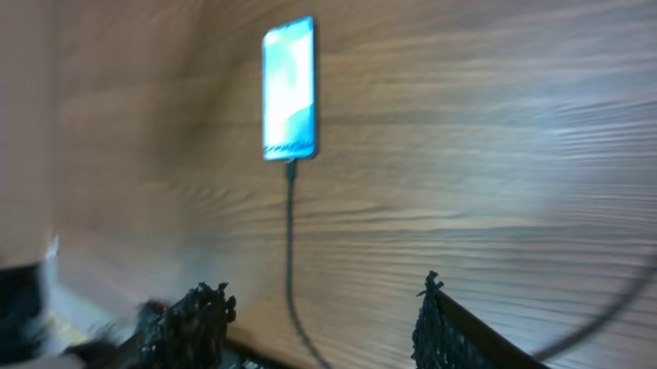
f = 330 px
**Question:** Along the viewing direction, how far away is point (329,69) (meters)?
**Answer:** That's 0.365 m.

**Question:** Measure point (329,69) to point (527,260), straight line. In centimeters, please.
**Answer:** roughly 26.5 cm

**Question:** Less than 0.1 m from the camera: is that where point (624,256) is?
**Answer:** No

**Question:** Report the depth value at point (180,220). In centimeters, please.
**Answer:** About 51.5 cm.

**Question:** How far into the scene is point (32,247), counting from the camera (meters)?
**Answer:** Looks like 0.749 m.

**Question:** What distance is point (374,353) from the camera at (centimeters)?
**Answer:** Somewhere near 33.7 cm.

